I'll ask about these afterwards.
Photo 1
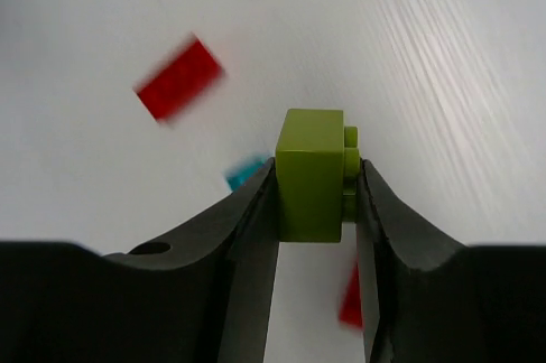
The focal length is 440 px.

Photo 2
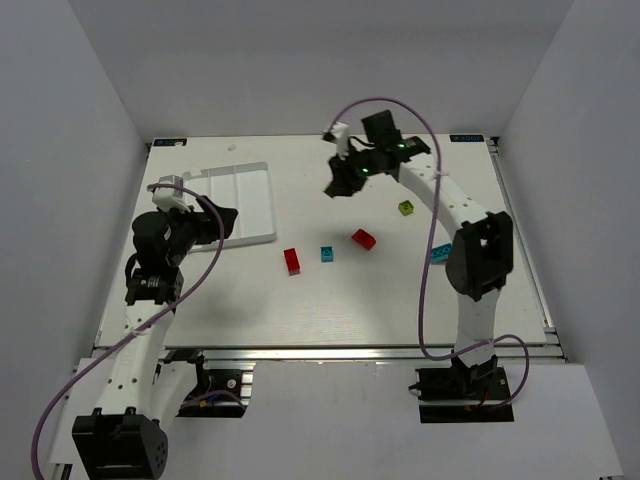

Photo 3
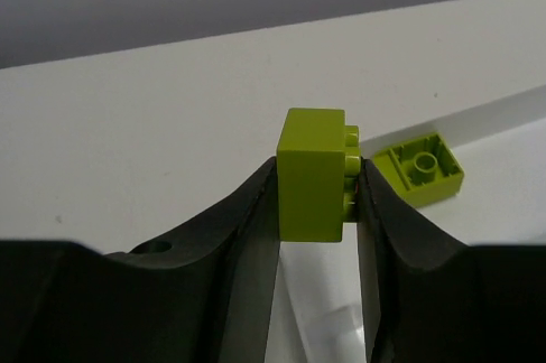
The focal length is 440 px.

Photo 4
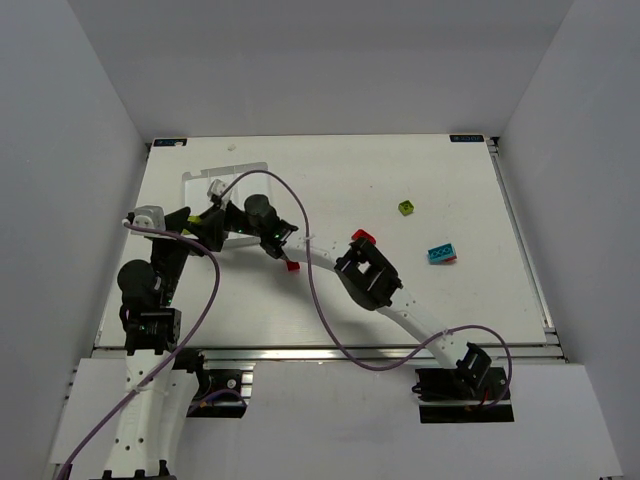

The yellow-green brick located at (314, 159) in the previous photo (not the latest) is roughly 2.4 centimeters across.
